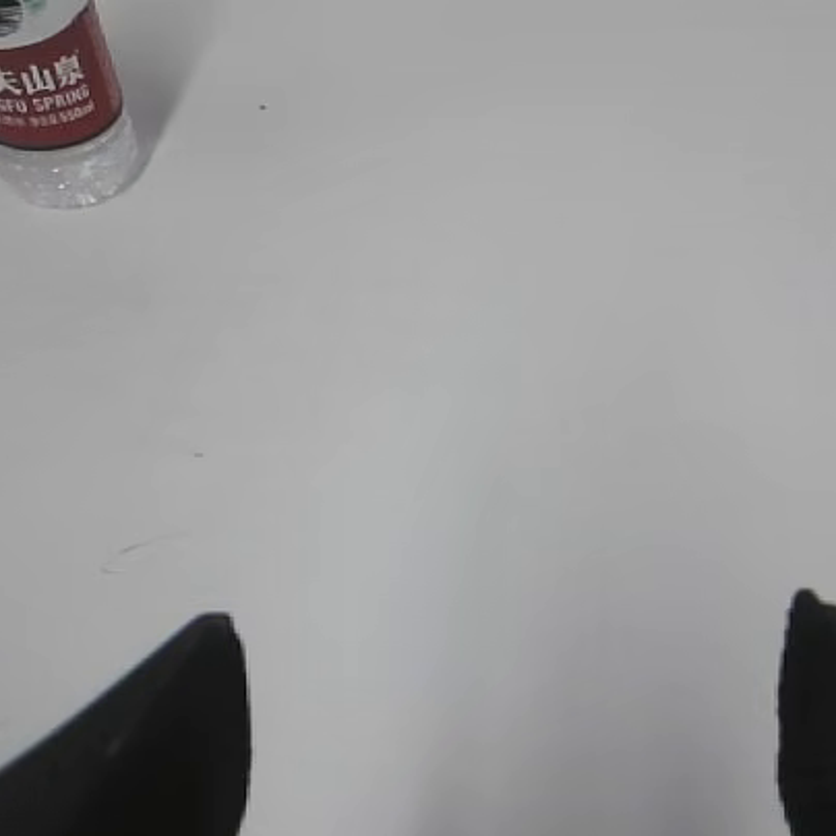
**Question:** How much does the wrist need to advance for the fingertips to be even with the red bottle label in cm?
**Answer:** ~33.7 cm

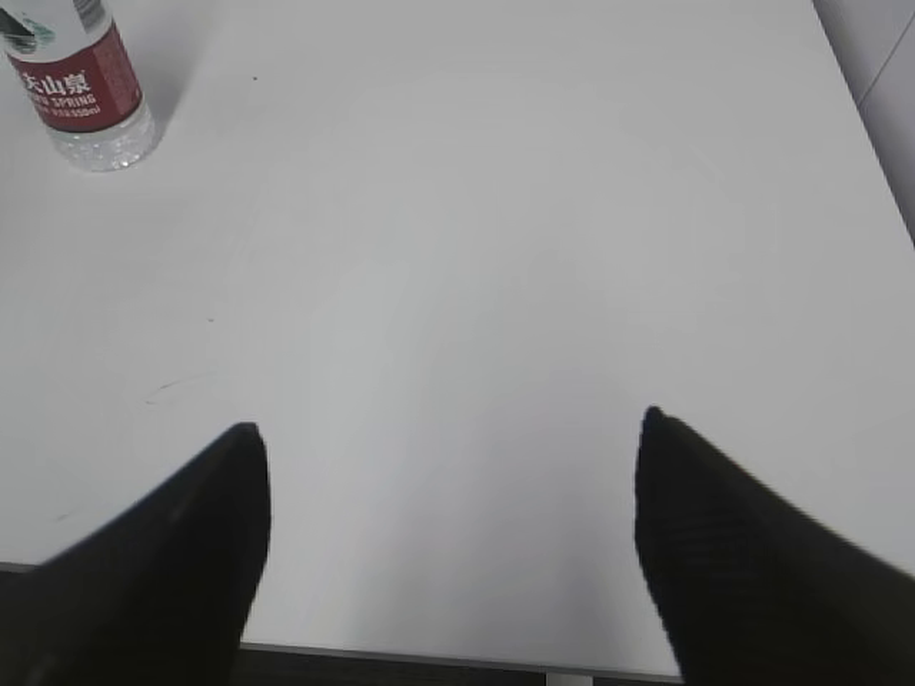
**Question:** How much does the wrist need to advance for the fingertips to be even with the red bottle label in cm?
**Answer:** ~32.9 cm

